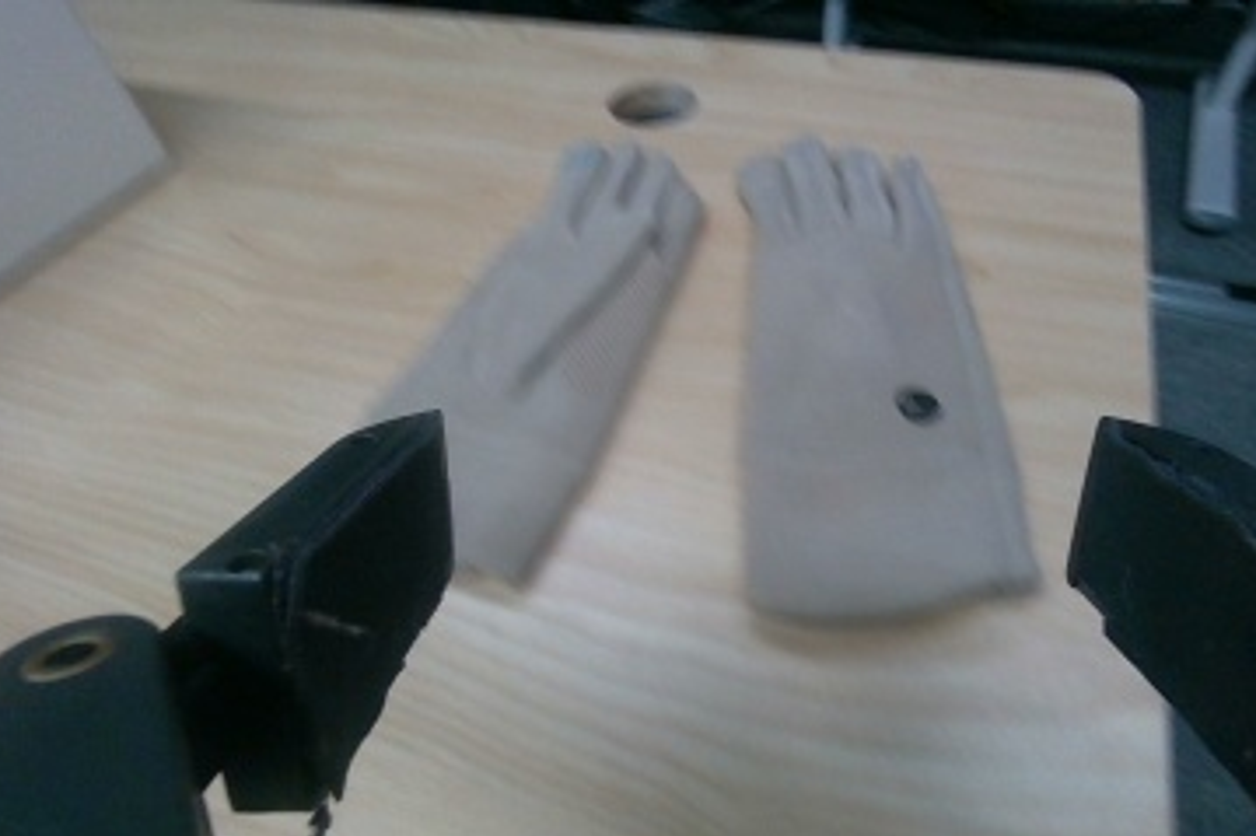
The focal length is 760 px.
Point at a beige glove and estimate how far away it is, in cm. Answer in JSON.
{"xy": [879, 463], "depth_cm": 24.2}
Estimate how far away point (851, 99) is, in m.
0.414
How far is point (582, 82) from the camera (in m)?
0.447
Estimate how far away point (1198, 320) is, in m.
1.156
